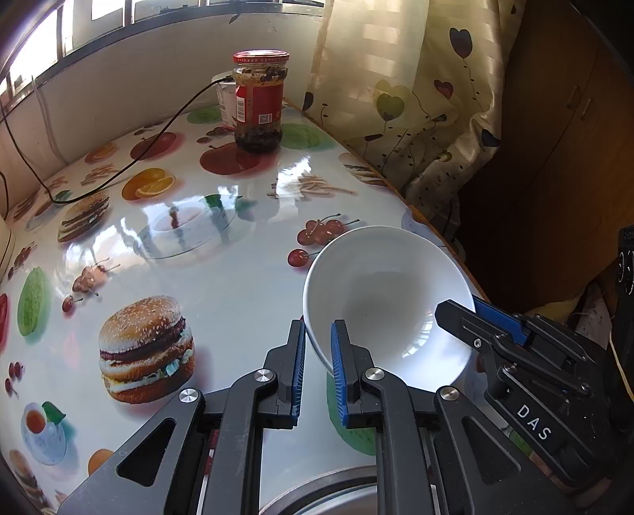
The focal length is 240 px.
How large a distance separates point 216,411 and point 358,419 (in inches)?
1.75

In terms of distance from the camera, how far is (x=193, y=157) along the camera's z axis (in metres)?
0.276

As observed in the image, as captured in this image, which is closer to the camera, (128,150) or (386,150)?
(128,150)

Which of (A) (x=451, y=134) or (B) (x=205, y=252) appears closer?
(B) (x=205, y=252)

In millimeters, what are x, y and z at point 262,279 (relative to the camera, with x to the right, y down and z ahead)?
(-43, 12, 194)

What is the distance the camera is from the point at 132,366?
5.33 inches

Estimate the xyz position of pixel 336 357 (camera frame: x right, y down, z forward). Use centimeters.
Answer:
(0.9, 3.7, 9.1)

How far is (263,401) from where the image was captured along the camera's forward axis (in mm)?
69

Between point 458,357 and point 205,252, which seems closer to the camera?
point 458,357

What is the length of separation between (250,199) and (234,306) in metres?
0.119

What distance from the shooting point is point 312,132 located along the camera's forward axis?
1.115ft

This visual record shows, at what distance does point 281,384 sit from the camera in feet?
0.243

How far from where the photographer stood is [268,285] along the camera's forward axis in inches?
7.56

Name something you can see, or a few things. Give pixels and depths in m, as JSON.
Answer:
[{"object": "bowl", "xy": [386, 301], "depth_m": 0.158}, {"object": "glossy white tabletop", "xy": [246, 289], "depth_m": 0.187}, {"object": "cream curtain", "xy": [412, 99], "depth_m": 0.344}, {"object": "jar", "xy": [260, 101], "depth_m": 0.231}]

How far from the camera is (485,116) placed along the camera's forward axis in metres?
0.305

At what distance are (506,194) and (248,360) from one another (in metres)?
0.883

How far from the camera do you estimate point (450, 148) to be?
393 mm

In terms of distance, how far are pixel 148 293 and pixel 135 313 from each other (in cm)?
2.1
